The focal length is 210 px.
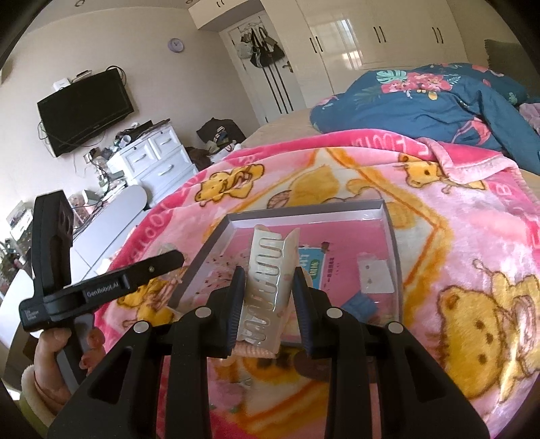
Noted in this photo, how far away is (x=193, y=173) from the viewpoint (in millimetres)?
1599

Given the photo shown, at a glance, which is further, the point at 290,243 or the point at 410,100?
the point at 410,100

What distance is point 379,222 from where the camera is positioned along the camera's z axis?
1.014 ft

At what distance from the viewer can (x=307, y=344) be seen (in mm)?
66

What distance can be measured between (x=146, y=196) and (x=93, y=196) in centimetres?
42.9

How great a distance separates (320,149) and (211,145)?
1662mm

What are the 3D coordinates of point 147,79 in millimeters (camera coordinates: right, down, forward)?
(-1181, -1399, 1413)

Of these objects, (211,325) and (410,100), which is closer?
(211,325)

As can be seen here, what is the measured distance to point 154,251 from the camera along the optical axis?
1.542ft

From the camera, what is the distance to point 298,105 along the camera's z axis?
283.5 cm

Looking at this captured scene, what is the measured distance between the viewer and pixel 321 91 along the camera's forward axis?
2.14 metres

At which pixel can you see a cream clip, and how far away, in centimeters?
(270,280), 10.8 centimeters

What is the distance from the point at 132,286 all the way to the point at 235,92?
10.879 ft

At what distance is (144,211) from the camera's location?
1188 millimetres

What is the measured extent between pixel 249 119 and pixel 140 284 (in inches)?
134.22

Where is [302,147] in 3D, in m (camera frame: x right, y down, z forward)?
(0.106, -0.234, 0.614)

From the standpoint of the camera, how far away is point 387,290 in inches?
7.75

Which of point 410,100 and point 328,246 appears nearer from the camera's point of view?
point 328,246
